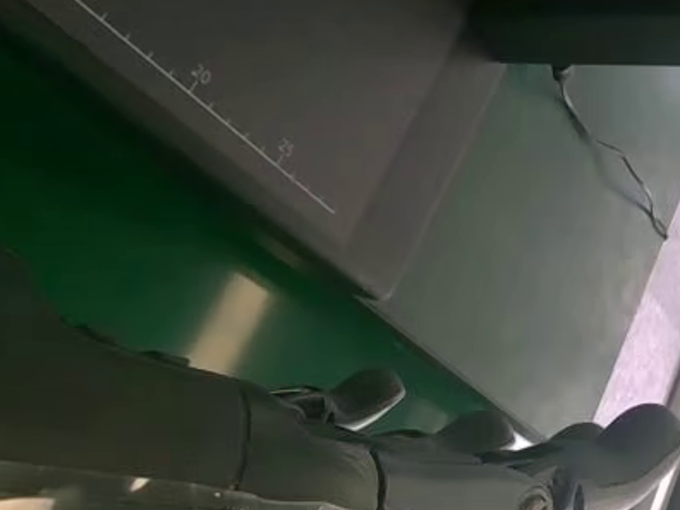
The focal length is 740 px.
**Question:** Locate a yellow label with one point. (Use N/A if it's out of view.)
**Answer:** N/A

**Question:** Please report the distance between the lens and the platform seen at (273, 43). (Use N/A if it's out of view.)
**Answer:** The platform seen at (273, 43) is at a depth of 30.8 cm.

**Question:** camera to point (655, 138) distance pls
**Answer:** The distance between the lens and point (655, 138) is 61.2 cm.

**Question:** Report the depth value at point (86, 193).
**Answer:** The estimated depth of point (86, 193) from the camera is 34.8 cm.

